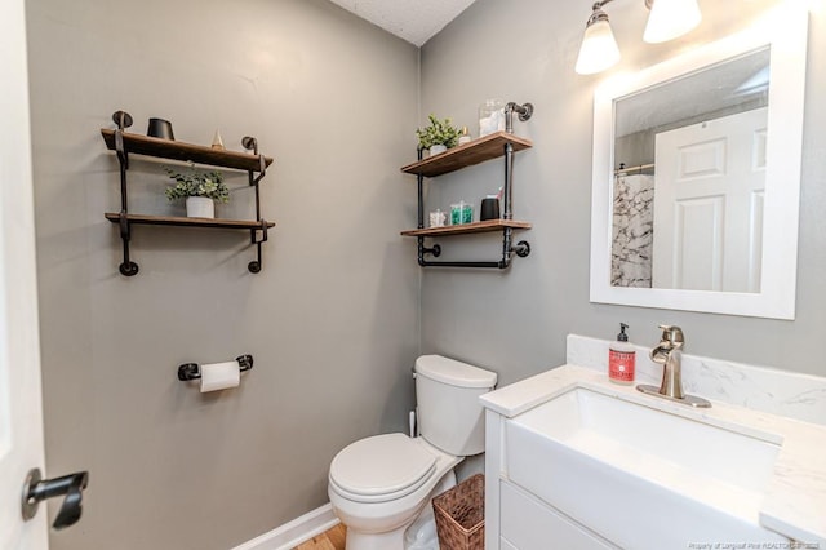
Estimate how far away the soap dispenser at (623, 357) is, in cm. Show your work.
Edges: (623, 323), (621, 384)
Real size ≈ 19.6 cm
Size in the image = √((623 - 621)² + (384 - 323)²) = 61 px
Focal length ≈ 340 px
Distance from the camera = focal length × real size / size in the image = 340 × 19.6 / 61 = 109.2 cm
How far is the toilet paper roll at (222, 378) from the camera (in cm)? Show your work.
Edges: (200, 379), (241, 373)
Real size ≈ 15.8 cm
Size in the image = √((241 - 200)² + (379 - 373)²) = 41 px
Distance from the camera = focal length × real size / size in the image = 340 × 15.8 / 41 = 131.0 cm
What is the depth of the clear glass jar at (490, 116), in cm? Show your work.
Edges: (491, 99), (491, 134)
Real size ≈ 14.9 cm
Size in the image = 134 - 99 = 35 px
Distance from the camera = focal length × real size / size in the image = 340 × 14.9 / 35 = 144.7 cm
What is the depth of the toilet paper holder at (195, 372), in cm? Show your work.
Edges: (177, 373), (253, 362)
Real size ≈ 29.3 cm
Size in the image = √((253 - 177)² + (373 - 362)²) = 77 px
Distance from the camera = focal length × real size / size in the image = 340 × 29.3 / 77 = 129.4 cm
